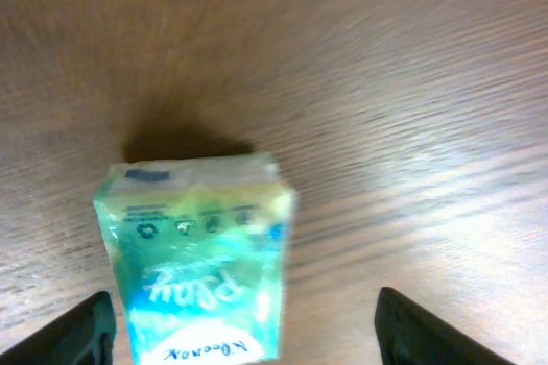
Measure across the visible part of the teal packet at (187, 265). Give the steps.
Real size ≈ 4.8 cm
Edges: (113, 271), (284, 258)
Apparent size = √((284 − 113)² + (271 − 258)²) = 171 px
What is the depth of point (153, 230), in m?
0.086
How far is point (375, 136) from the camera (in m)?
0.119
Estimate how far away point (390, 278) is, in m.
0.158
